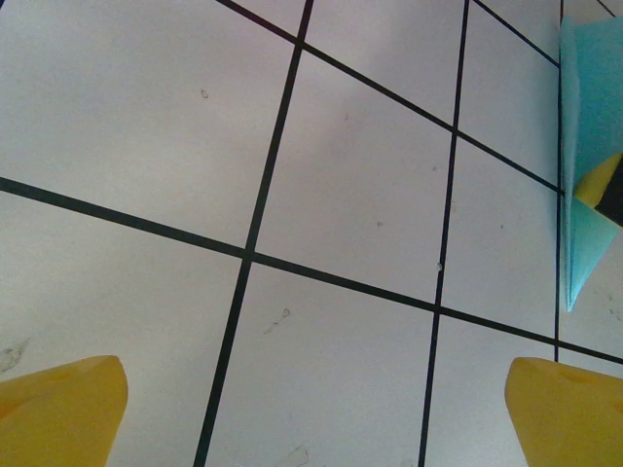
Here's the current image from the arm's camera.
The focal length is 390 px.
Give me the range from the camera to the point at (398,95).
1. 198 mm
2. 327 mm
1
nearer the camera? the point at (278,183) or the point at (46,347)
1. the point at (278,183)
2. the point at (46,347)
2
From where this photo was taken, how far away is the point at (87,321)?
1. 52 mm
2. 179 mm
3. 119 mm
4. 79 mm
3
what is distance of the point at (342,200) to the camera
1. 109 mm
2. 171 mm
2
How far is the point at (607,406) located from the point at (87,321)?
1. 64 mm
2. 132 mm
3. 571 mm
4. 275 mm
2
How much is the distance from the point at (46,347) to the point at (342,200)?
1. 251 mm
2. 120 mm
2
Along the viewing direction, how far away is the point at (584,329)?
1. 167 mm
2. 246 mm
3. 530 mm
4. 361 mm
2
